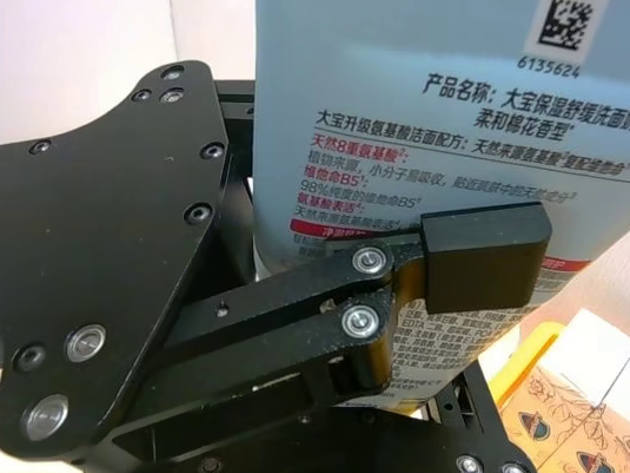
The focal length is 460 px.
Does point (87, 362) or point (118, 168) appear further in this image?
point (118, 168)

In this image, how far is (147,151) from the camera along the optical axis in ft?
0.30

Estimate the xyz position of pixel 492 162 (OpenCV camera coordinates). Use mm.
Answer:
(26, -11, 68)

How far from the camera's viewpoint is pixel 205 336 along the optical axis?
0.07 m

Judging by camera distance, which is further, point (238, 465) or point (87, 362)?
point (238, 465)

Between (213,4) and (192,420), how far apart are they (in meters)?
0.55

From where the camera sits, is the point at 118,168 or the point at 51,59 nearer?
the point at 118,168

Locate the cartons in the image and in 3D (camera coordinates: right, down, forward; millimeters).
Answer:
[584, 409], at (151, 97, 267)

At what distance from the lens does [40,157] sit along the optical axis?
97mm

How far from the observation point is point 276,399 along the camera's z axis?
7.3cm

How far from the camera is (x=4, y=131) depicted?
1.729 feet

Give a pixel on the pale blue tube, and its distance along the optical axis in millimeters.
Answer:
[449,113], 63 millimeters

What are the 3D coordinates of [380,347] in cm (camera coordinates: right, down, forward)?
(0.9, 1.6, 6.8)

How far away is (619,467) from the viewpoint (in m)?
0.27

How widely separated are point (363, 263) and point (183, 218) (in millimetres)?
34

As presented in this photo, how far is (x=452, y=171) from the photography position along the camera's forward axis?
69 millimetres

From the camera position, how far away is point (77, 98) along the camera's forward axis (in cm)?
56.6

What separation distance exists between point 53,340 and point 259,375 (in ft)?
0.10

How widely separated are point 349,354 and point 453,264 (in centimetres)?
2.3
